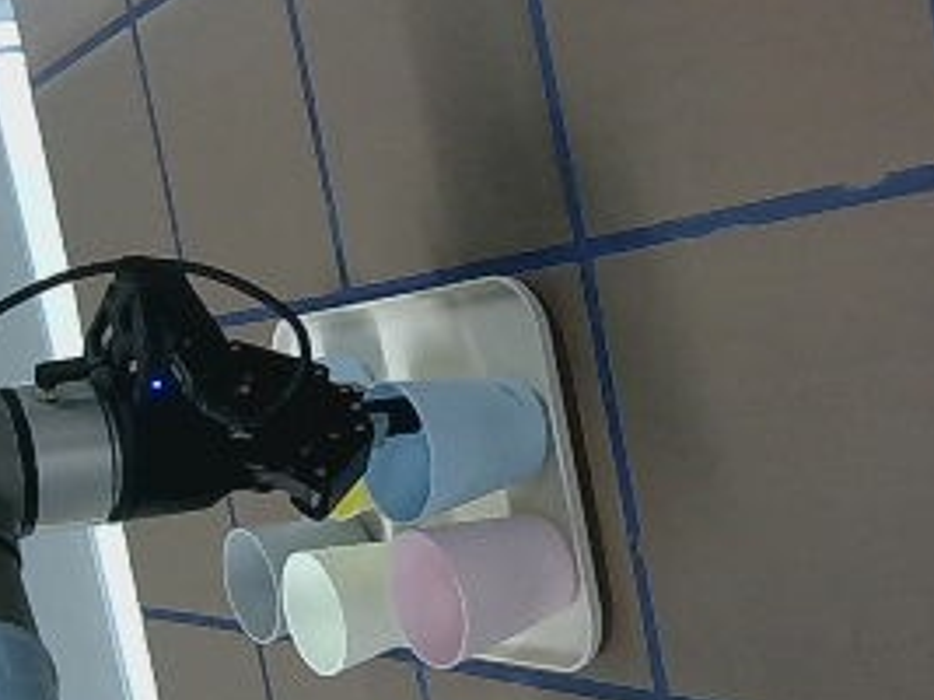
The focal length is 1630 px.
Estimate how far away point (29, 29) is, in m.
1.395
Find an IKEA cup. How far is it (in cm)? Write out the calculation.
Pixel: (477, 582)
Opposite edges: (397, 601), (578, 581)
Span in pixels = sqrt((578 - 397)**2 + (601 - 581)**2) = 182 px
Actual span ~ 9.7 cm
Depth = focal length * actual span / span in pixels = 1630 * 9.7 / 182 = 86.9 cm
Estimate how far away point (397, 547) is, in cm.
88.0
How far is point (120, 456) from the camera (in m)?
0.768
